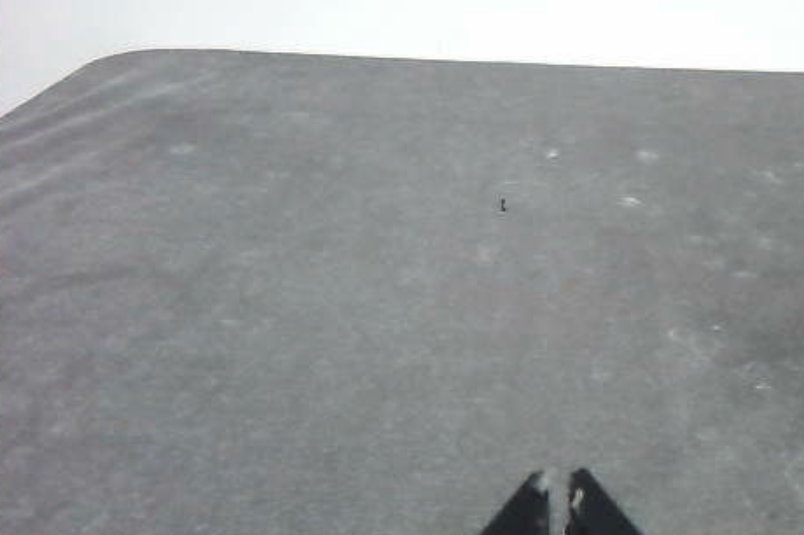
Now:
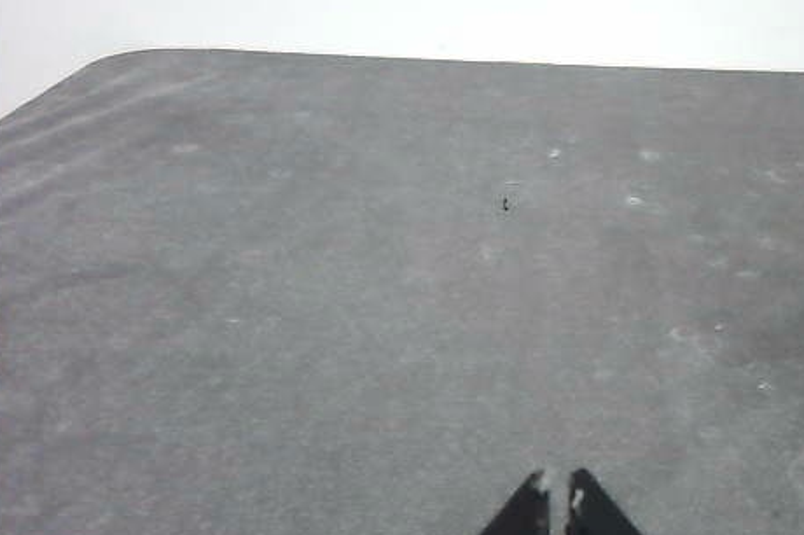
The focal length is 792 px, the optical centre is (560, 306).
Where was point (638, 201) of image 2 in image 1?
[636, 202]
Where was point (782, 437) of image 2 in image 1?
[779, 438]
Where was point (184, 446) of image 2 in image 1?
[180, 448]
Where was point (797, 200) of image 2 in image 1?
[795, 200]
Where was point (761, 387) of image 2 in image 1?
[758, 387]
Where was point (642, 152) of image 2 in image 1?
[640, 153]
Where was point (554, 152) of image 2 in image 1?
[553, 153]
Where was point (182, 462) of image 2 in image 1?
[178, 464]
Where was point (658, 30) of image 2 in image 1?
[656, 30]
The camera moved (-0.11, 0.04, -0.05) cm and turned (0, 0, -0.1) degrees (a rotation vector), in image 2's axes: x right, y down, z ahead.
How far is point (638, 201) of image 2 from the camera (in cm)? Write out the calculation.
In image 1: (636, 202)
Lens distortion: small
Corrected for the turn = (636, 202) rotated by (0, 0, 0.1) degrees = (636, 202)
Parallax in x = 636 - 638 = -2 px, too small to triangulate
Depth: about 48.5 cm
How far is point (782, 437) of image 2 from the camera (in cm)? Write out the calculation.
In image 1: (779, 438)
Lens distortion: small
Corrected for the turn = (779, 438) rotated by (0, 0, 0.1) degrees = (779, 438)
Parallax in x = 779 - 782 = -3 px, too small to triangulate
Depth: about 31.1 cm
